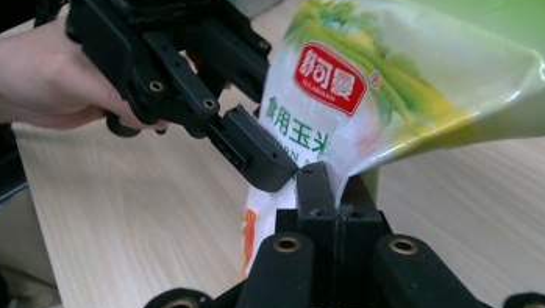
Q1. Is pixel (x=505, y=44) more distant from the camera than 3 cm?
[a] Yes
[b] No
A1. [a]

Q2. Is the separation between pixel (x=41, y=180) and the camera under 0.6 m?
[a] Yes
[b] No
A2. [a]

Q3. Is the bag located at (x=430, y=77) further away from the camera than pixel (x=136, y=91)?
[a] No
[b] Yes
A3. [a]

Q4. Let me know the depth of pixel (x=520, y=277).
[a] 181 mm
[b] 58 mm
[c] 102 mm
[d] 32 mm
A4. [a]

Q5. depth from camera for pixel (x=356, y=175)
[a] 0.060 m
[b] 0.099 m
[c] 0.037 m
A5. [b]

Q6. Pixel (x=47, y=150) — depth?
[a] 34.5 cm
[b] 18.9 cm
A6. [a]

